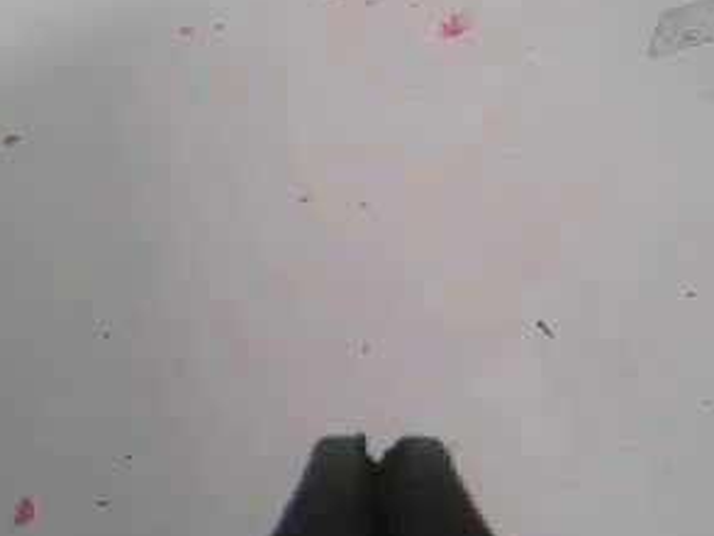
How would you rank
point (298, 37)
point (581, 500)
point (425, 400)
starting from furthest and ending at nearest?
point (298, 37) → point (425, 400) → point (581, 500)

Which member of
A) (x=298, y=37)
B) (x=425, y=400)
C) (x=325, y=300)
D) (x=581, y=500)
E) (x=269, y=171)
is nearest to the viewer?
(x=581, y=500)

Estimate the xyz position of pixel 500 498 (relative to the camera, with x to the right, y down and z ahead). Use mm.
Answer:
(39, 63, 331)

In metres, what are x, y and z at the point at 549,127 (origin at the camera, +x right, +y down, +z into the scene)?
(0.065, -0.047, 0.401)

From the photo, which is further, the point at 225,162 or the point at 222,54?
the point at 222,54

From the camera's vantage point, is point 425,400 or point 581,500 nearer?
point 581,500

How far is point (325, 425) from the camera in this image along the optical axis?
1.172ft

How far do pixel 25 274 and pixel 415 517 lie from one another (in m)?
0.346

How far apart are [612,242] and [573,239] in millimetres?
12

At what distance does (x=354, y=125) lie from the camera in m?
0.424

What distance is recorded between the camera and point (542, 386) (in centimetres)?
34.7

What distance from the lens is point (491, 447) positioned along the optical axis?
34.1cm

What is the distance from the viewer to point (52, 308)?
1.344 feet

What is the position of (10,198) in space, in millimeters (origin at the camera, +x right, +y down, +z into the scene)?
(-128, -26, 445)

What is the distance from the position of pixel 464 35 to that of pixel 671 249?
0.402 ft

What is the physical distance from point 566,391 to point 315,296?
0.288 ft

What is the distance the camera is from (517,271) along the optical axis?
1.220 feet

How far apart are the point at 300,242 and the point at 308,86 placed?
0.072m

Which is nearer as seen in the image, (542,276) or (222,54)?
(542,276)

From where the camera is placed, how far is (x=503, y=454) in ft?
1.110

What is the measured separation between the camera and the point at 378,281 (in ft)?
1.254

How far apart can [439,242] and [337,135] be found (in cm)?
6.4

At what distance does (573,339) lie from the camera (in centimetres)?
35.3
